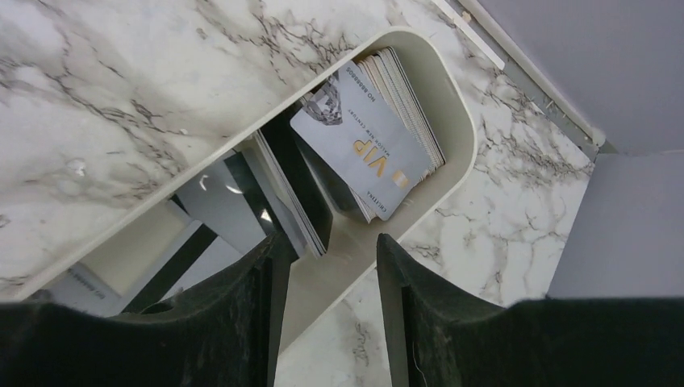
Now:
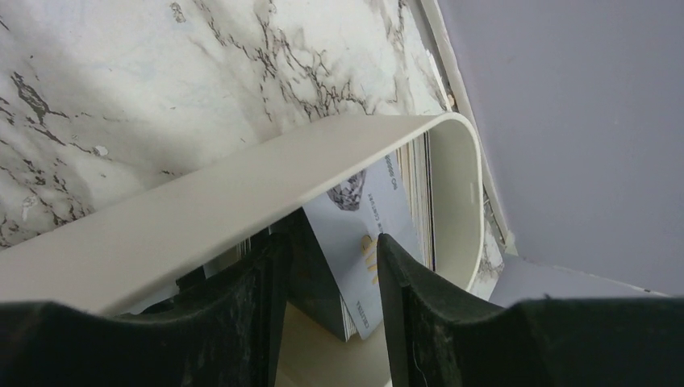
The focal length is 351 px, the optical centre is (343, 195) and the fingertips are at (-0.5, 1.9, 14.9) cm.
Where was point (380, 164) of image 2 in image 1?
[349, 84]
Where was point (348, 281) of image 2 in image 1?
[352, 175]
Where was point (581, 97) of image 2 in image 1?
out of view
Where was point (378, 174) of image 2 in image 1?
[352, 93]
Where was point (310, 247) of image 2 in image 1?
[307, 152]
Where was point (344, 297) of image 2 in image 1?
[353, 189]
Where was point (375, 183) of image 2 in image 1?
[351, 100]
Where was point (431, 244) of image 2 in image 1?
[434, 142]
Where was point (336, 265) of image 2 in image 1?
[336, 165]
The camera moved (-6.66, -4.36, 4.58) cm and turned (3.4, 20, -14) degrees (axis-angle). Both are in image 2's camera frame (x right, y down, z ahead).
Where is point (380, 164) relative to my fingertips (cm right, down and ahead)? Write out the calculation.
Match in image 1: (349, 84)
Lens distortion: small
Corrected for the turn = (349, 84) rotated by (-3.4, -20, 14) degrees = (250, 92)
Shift in x = 250 − 380 = -130 px
Pixels from centre = 250 − 343 = -93 px
Depth = (focal length × move right − pixels from centre × move ahead) / shift = (351 × (-6.66) − (-93) × 4.58) / (-130) = (-2337.66 − (-425.94)) / (-130) = -1911.72 / (-130) = 14.7 cm
Right of the camera = (x − centre x) × depth / focal length = (380 − 343) × 14.7 / 351 = 1.5 cm
Down from the camera = (y − centre y) × depth / focal length = (164 − 195) × 14.7 / 351 = -1.3 cm
Offset = (right, down, depth) − fingertips = (1.5, -1.3, 14.7) − (-0.5, 1.9, 14.9) = (2.0, -3.2, -0.2) cm
Between the fingers? no
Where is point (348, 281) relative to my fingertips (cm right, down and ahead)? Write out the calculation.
Match in image 1: (352, 175)
Lens distortion: small
Corrected for the turn = (352, 175) rotated by (-3.4, -20, 14) degrees = (229, 183)
Shift in x = 229 − 348 = -119 px
Pixels from centre = 229 − 343 = -114 px
Depth = (focal length × move right − pixels from centre × move ahead) / shift = (351 × (-6.66) − (-114) × 4.58) / (-119) = (-2337.66 − (-522.12)) / (-119) = -1815.54 / (-119) = 15.3 cm
Right of the camera = (x − centre x) × depth / focal length = (348 − 343) × 15.3 / 351 = 0.2 cm
Down from the camera = (y − centre y) × depth / focal length = (281 − 195) × 15.3 / 351 = 3.7 cm
Offset = (right, down, depth) − fingertips = (0.2, 3.7, 15.3) − (-0.5, 1.9, 14.9) = (0.7, 1.8, 0.4) cm
Between the fingers? maybe
